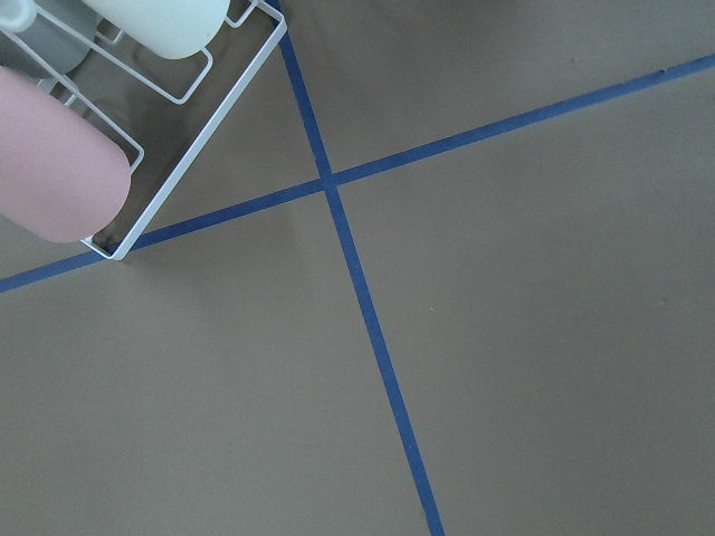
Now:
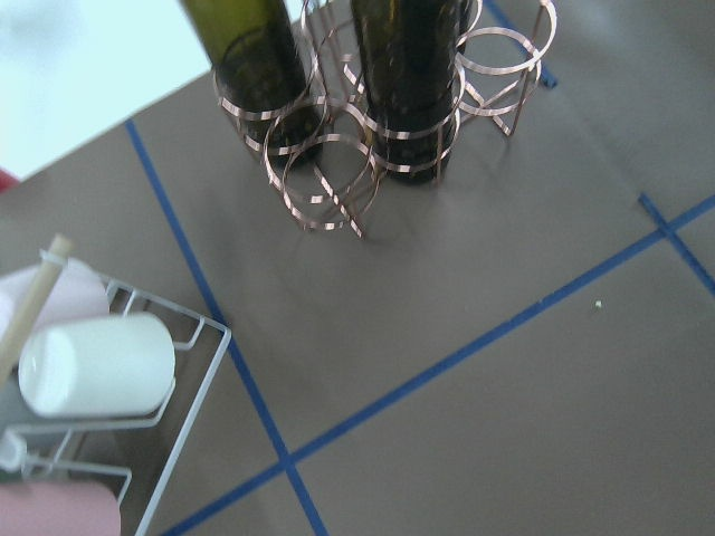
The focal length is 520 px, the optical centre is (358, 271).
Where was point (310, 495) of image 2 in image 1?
[346, 221]
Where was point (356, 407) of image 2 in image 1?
[421, 139]
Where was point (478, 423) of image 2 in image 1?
[555, 187]
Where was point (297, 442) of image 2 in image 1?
[344, 163]
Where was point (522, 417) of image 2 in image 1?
[606, 190]
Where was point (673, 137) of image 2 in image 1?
out of view
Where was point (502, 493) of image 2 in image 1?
[561, 263]
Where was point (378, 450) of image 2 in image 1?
[434, 191]
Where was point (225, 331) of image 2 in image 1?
[280, 20]
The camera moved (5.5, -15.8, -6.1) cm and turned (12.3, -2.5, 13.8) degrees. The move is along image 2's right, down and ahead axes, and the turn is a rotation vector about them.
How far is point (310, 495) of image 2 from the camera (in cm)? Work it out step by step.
Match in image 1: (346, 221)
Lens distortion: small
Without the rotation = (346, 221) rotated by (-12.3, 2.5, -13.8) degrees = (370, 334)
Disparity in y = 334 - 495 = -161 px
Pixels from centre = 334 - 271 = 63 px
Depth = (focal length × move down - pixels from centre × move ahead) / disparity = (520 × (-15.8) - 63 × (-6.1)) / (-161) = (-8216 - (-384.3)) / (-161) = -7831.7 / (-161) = 48.6 cm
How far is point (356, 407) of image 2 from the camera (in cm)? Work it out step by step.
Match in image 1: (421, 139)
Lens distortion: small
Without the rotation = (421, 139) rotated by (-12.3, 2.5, -13.8) degrees = (422, 239)
Disparity in y = 239 - 407 = -168 px
Pixels from centre = 239 - 271 = -32 px
Depth = (focal length × move down - pixels from centre × move ahead) / disparity = (520 × (-15.8) - (-32) × (-6.1)) / (-168) = (-8216 - 195.2) / (-168) = -8411.2 / (-168) = 50.1 cm
